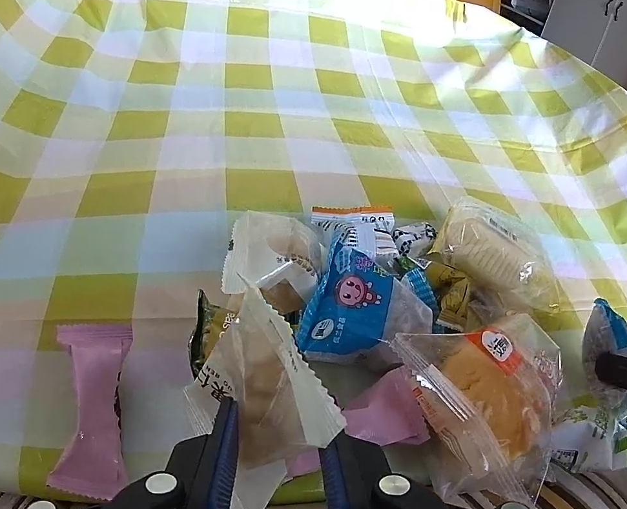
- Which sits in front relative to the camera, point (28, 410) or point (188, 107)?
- point (28, 410)
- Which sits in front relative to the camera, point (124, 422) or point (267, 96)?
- point (124, 422)
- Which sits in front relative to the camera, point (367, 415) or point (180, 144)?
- point (367, 415)
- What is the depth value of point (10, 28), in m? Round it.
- around 0.28 metres
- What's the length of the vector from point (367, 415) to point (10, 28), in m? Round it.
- around 0.49 metres
